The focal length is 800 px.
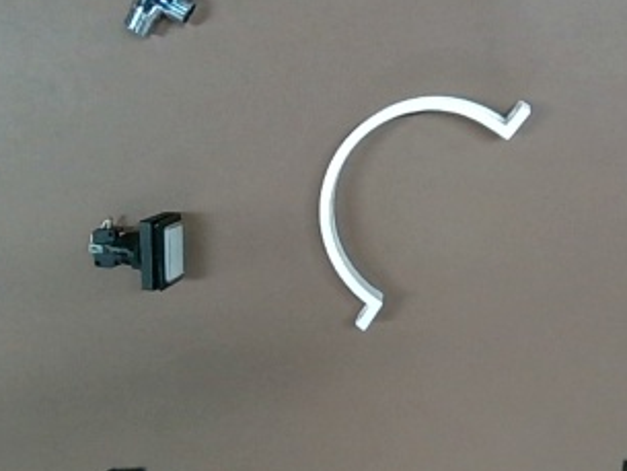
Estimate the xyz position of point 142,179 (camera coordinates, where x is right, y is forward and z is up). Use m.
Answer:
(-0.121, 0.600, 0.041)

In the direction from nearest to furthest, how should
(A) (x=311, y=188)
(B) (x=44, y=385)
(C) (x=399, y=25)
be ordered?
(C) (x=399, y=25) → (A) (x=311, y=188) → (B) (x=44, y=385)

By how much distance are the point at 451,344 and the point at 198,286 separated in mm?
192

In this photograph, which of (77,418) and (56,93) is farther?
(77,418)

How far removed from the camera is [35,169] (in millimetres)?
609

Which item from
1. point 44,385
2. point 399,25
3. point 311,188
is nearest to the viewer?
point 399,25

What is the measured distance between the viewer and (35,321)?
0.64m

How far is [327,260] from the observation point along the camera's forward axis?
594 millimetres

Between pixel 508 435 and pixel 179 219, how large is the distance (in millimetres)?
295

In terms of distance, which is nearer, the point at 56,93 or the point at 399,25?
the point at 399,25

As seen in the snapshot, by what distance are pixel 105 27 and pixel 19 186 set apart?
5.22 inches

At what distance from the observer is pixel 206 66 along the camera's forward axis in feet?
1.88

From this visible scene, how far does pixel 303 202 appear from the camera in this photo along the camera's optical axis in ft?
1.93

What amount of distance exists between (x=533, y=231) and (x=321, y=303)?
165 mm

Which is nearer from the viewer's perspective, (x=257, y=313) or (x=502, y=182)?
(x=502, y=182)

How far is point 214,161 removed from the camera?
0.59 metres

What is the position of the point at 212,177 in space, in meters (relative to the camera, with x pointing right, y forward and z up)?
(-0.071, 0.592, 0.042)

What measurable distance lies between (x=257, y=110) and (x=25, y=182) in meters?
0.18

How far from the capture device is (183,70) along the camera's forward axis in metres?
0.58

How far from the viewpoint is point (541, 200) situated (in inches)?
22.12

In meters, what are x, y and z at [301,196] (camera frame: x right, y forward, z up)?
(-0.008, 0.586, 0.029)

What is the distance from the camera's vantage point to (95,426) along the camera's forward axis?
649mm

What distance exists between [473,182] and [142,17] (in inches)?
10.14
